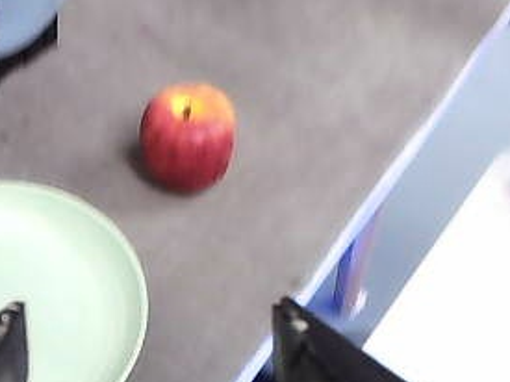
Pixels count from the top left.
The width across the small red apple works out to 2.6 inches.
